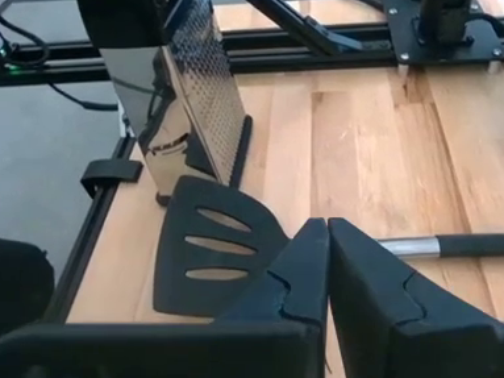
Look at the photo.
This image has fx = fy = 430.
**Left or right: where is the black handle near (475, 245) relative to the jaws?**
I'd say right.

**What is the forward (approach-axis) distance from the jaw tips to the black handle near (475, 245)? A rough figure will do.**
I'd say 20 centimeters.

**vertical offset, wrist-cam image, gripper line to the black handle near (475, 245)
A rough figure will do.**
Just 12 centimeters down.

